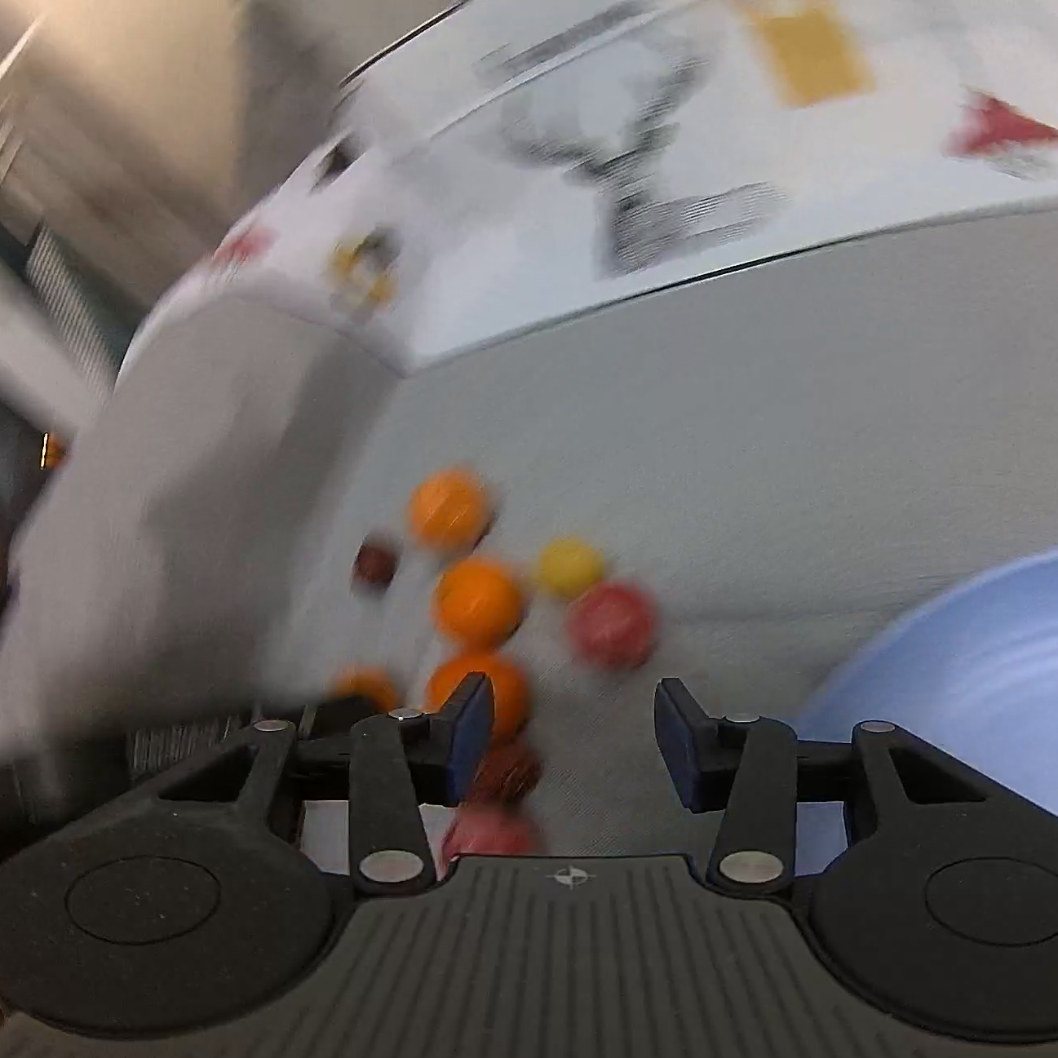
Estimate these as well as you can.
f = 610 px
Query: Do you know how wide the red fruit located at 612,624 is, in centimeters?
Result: 3.2 centimeters
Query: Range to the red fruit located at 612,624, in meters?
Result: 0.204 meters
